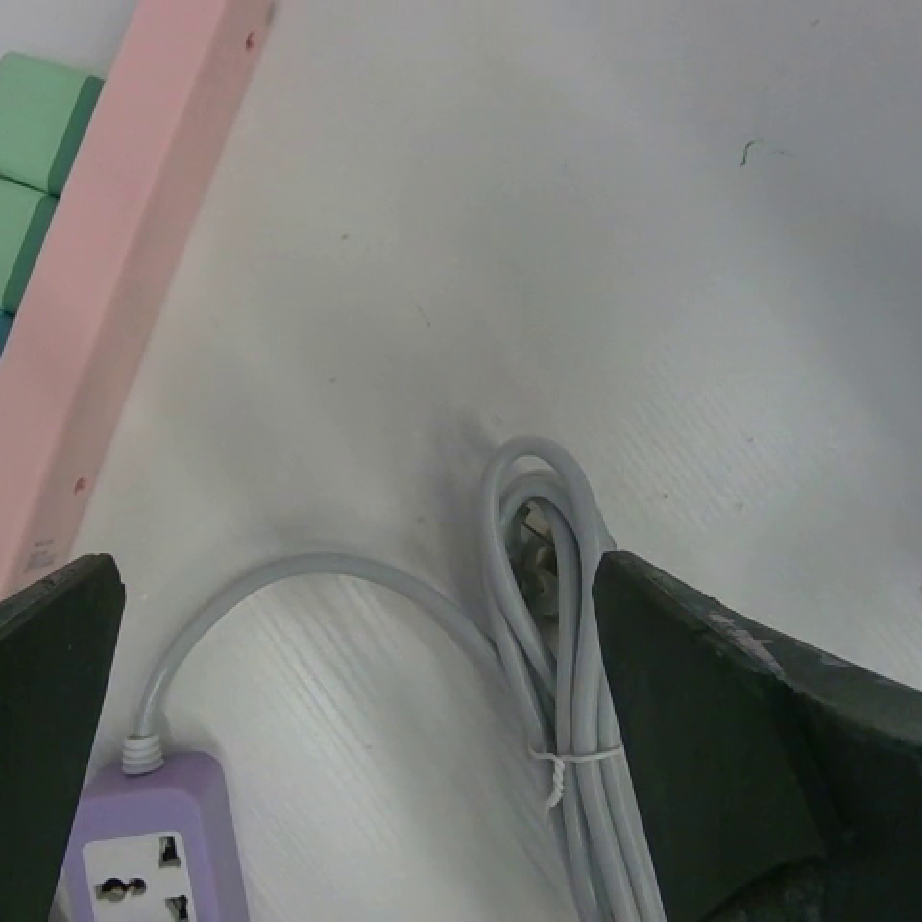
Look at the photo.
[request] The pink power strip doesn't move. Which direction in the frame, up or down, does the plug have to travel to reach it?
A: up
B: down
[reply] A
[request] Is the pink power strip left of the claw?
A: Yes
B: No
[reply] A
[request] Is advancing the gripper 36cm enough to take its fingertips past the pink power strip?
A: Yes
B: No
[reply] A
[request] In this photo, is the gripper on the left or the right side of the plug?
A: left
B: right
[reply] B
